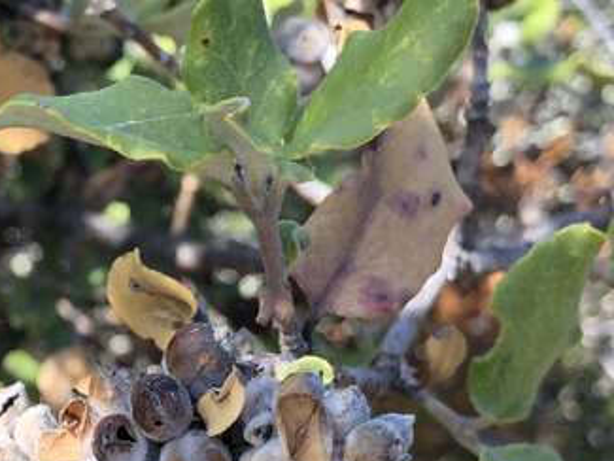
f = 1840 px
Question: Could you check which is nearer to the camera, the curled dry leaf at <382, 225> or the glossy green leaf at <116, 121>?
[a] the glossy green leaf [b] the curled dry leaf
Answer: a

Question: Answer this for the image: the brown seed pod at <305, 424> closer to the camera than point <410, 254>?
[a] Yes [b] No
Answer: a

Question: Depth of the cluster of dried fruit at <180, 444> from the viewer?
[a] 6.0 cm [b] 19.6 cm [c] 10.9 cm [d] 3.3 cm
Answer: b

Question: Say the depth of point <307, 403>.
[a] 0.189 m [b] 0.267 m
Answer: a

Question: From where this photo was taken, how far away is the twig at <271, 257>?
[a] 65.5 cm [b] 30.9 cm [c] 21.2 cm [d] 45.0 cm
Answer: c

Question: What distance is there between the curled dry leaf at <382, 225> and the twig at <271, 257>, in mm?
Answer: 18 mm.

